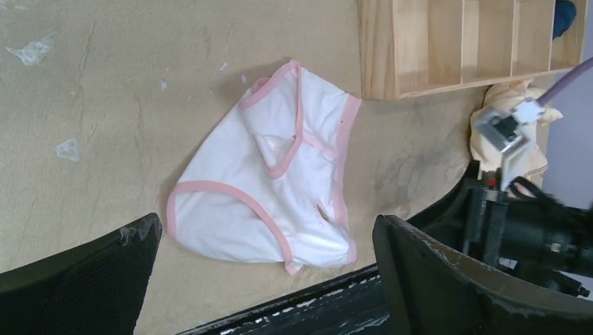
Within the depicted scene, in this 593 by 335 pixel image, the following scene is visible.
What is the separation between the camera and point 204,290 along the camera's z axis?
339 millimetres

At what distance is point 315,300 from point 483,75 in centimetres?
38.1

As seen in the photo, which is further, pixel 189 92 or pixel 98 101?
pixel 189 92

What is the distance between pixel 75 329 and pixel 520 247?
1.073ft

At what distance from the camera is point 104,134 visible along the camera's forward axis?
0.884 feet

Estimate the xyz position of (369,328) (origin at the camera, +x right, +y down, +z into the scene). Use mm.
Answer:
(94, 210, 470)

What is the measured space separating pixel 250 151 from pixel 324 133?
0.289 feet

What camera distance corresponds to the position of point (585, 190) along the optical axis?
668 millimetres

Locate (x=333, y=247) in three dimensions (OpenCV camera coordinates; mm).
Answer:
(38, 83, 374)

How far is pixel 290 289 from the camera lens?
397 mm

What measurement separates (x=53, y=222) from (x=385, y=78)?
321 millimetres

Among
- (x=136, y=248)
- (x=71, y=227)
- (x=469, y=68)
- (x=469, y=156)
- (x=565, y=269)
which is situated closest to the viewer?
(x=136, y=248)

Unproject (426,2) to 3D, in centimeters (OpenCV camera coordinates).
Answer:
(15.7, -20.1, 42.9)

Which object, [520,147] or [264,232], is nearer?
[520,147]

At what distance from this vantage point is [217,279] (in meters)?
0.345

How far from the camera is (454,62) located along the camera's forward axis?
1.378 feet

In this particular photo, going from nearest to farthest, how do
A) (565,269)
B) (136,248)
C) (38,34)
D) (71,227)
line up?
(136,248) → (38,34) → (71,227) → (565,269)

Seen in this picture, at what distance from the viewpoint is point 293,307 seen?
400mm

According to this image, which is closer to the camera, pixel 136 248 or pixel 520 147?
pixel 136 248

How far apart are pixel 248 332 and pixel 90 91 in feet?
0.894

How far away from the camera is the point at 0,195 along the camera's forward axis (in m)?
0.241

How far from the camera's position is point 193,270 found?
12.96 inches

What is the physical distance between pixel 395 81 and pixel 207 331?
0.308m
